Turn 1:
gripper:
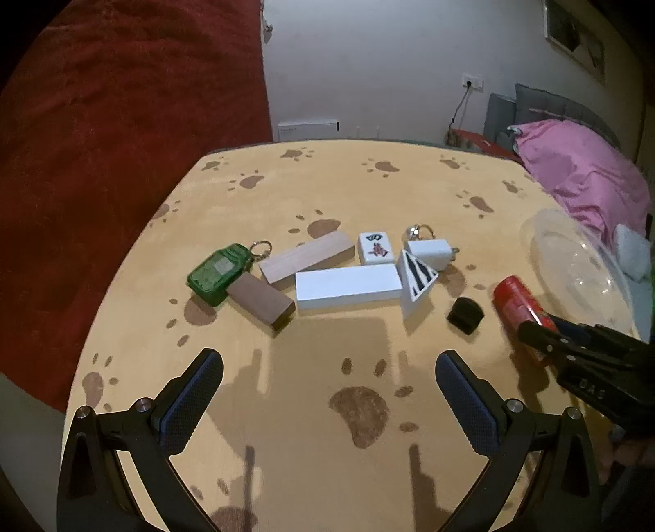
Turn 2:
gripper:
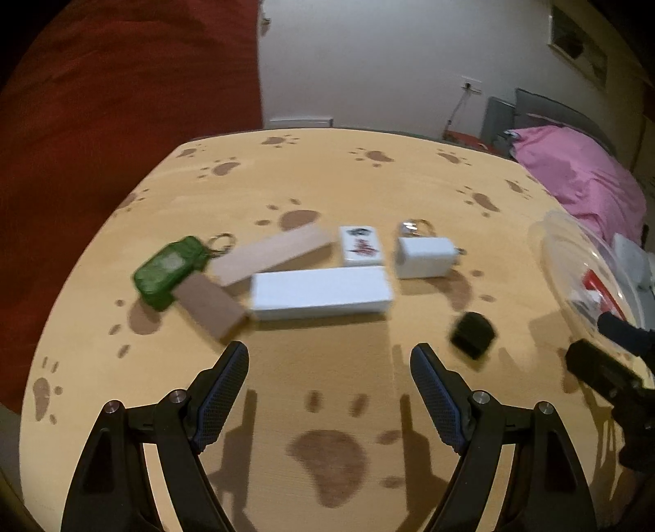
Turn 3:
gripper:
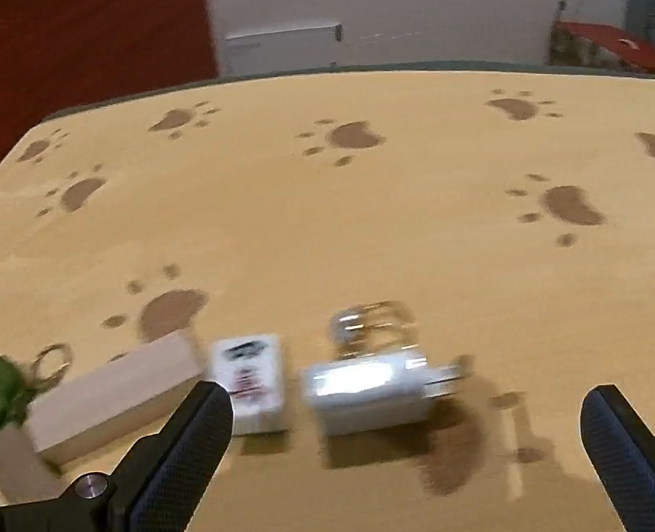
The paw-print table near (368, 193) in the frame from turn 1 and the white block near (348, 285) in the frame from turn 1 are 176 mm apart.
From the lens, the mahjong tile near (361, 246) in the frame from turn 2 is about 183 mm away.
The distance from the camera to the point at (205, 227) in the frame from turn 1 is 295 mm.
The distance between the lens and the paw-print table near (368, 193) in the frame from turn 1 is 331 mm.
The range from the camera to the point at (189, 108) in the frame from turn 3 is 420 mm.
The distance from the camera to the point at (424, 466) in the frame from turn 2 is 103 mm.
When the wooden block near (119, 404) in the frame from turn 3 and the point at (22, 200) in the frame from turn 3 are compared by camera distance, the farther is the point at (22, 200) in the frame from turn 3.
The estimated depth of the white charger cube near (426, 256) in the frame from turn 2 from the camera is 169 mm.
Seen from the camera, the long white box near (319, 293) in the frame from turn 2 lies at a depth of 160 mm.
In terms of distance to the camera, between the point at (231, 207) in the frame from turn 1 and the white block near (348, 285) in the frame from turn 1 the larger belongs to the point at (231, 207) in the frame from turn 1.
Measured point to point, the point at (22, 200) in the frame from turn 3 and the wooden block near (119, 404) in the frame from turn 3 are 263 mm apart.
